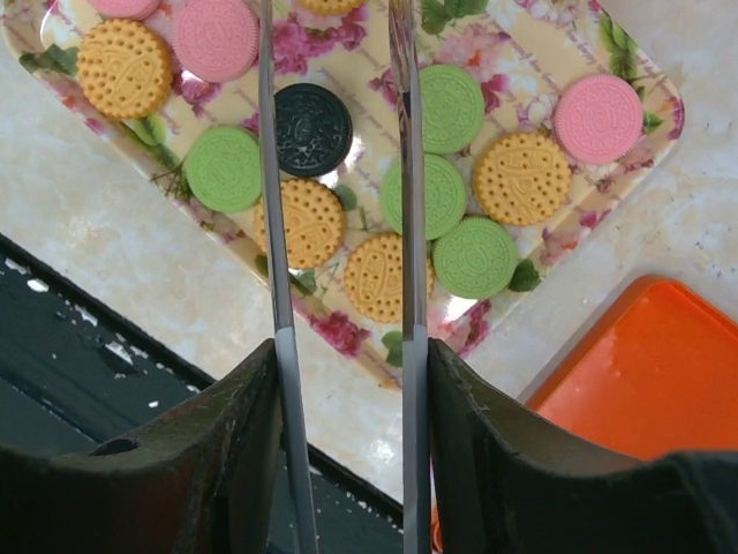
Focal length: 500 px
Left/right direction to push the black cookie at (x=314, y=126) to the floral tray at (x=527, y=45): right.
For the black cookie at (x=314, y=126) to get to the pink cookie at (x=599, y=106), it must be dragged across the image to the right.
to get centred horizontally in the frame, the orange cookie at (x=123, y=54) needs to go right.
